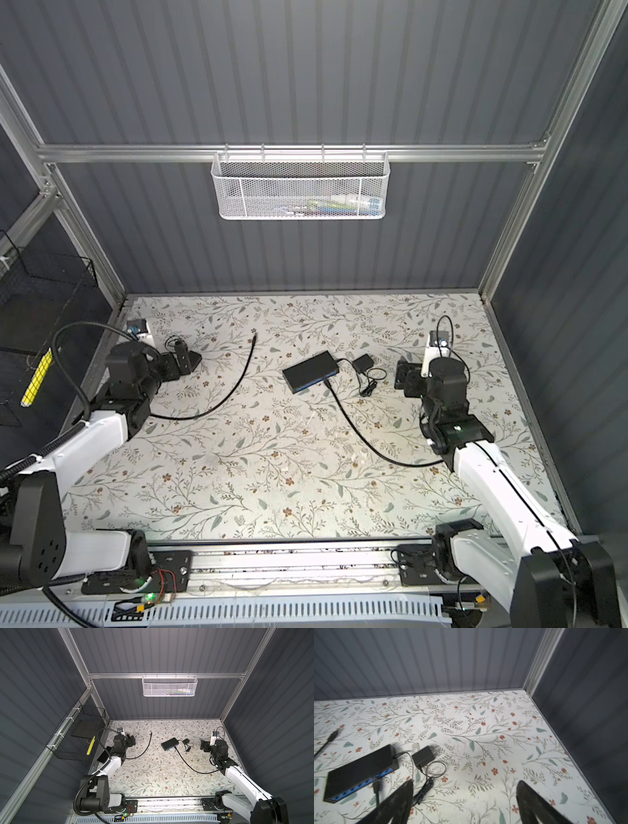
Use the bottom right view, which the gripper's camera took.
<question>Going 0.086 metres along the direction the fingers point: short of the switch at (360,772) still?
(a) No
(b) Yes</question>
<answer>(b)</answer>
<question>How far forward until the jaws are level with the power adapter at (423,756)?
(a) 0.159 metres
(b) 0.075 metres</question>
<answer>(a)</answer>
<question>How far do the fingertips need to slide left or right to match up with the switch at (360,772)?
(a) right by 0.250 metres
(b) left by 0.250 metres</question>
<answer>(b)</answer>
